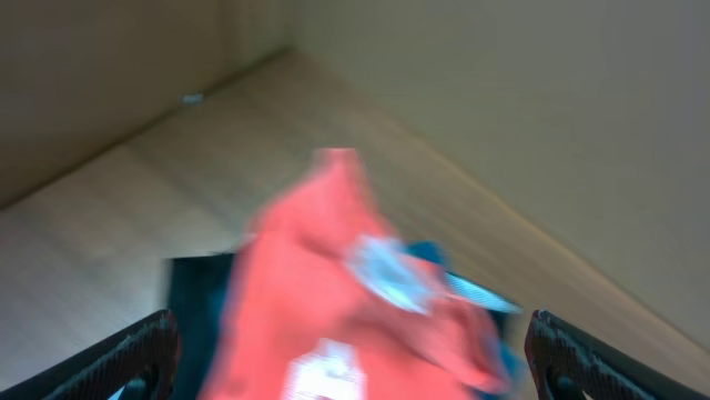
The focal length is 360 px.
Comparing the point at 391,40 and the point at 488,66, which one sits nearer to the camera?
the point at 488,66

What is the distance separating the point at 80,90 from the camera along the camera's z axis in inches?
13.04

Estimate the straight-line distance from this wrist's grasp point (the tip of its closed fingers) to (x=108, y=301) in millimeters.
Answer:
310

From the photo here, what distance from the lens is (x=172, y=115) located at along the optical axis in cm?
42.6

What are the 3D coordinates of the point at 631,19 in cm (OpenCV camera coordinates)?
(22.2, -14.6, 28.7)

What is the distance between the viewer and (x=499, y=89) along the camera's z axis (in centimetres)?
39.1

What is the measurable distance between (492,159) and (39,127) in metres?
0.478

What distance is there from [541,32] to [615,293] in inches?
13.26

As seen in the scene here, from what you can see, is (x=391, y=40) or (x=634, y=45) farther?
(x=391, y=40)

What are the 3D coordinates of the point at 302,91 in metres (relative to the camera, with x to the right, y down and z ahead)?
(-0.074, -0.150, 0.495)

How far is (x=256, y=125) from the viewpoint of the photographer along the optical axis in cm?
44.9

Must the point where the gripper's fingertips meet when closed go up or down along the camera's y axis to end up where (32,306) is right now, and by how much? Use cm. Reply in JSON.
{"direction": "down", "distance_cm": 5.3}

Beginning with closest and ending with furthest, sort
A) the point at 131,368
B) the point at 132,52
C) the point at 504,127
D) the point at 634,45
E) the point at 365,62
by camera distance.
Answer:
the point at 131,368 < the point at 634,45 < the point at 132,52 < the point at 504,127 < the point at 365,62

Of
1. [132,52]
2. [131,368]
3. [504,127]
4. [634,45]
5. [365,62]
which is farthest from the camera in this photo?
[365,62]

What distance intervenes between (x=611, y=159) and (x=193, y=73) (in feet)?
1.545

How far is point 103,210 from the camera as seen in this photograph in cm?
35.0

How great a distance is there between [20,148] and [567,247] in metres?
0.609

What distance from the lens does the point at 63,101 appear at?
32.5 centimetres

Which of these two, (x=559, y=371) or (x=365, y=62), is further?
(x=365, y=62)

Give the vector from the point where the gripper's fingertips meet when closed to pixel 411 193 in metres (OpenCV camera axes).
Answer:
(0.070, -0.043, 0.357)

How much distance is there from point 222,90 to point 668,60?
1.511 feet

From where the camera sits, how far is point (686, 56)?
28.1 centimetres

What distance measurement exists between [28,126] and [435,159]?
436 millimetres

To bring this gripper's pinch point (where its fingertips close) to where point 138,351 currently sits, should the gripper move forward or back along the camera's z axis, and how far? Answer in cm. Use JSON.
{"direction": "back", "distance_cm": 1.8}

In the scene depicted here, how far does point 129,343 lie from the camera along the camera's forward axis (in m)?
0.075

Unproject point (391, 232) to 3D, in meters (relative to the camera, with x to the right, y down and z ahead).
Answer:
(0.041, 0.037, 0.418)

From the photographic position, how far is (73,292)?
0.308m
